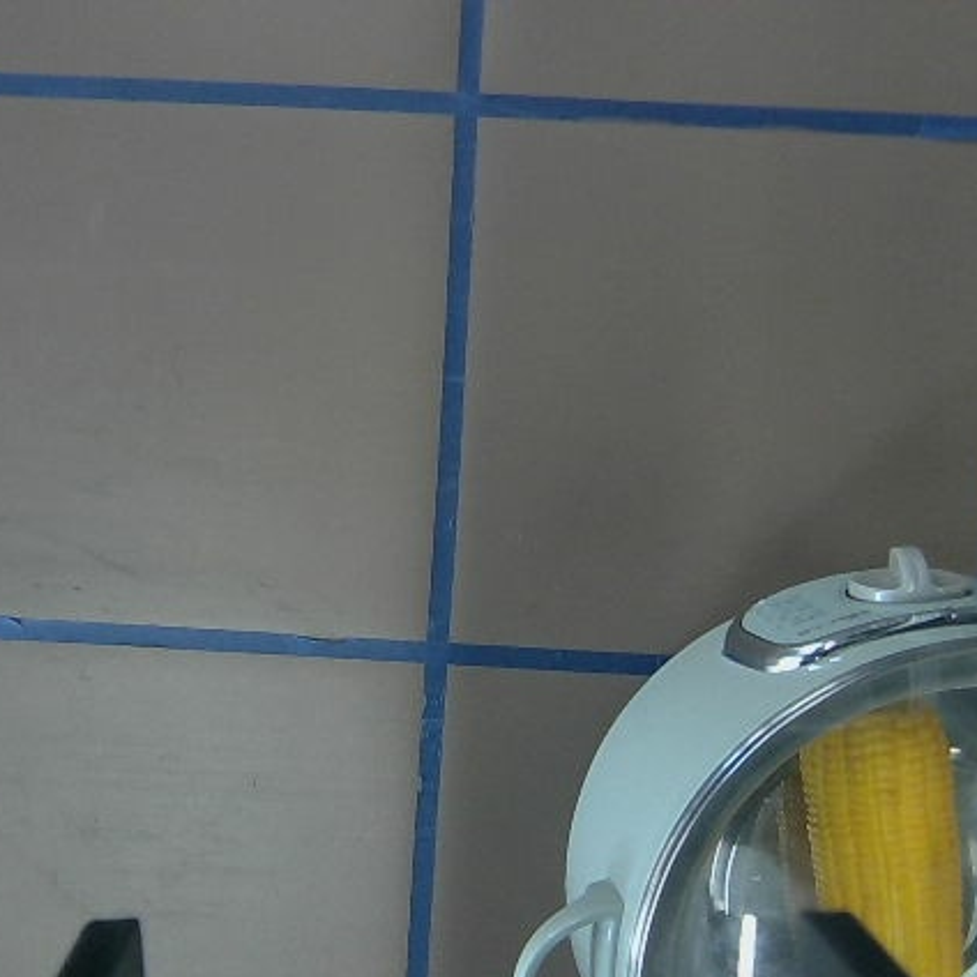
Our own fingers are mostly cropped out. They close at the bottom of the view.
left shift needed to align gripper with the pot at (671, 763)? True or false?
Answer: false
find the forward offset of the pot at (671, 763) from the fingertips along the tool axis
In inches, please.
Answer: 8.2 inches
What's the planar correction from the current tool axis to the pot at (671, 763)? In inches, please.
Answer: 3.5 inches right, 1.5 inches down
